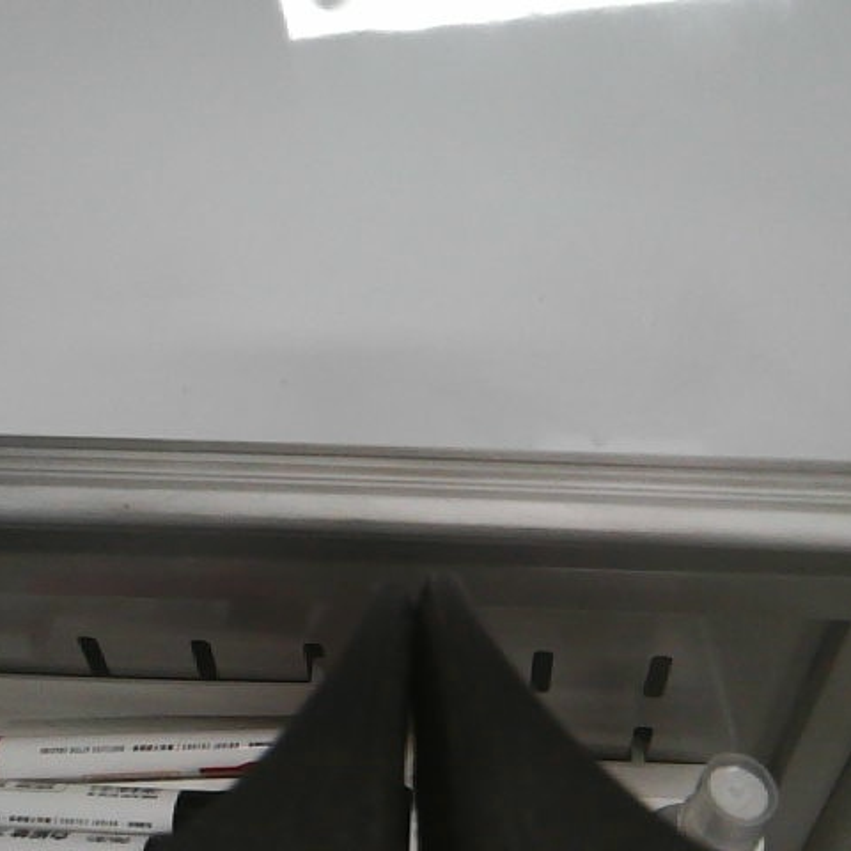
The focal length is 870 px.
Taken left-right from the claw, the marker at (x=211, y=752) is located 73 mm left.
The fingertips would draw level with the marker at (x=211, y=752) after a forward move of 145 mm.
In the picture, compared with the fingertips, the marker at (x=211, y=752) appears lower.
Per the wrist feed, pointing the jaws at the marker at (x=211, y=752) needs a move down.
